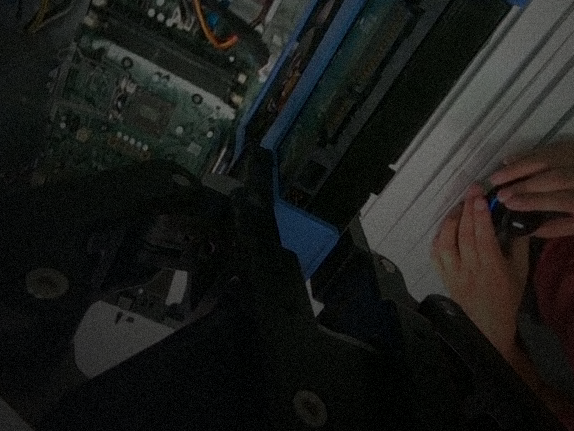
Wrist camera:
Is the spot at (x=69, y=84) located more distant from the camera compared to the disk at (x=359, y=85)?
yep
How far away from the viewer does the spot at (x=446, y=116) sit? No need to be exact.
48 cm
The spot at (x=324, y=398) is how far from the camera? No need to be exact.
7 cm
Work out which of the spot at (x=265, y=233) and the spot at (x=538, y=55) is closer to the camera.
the spot at (x=265, y=233)
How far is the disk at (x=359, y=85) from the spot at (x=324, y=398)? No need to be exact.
8 cm
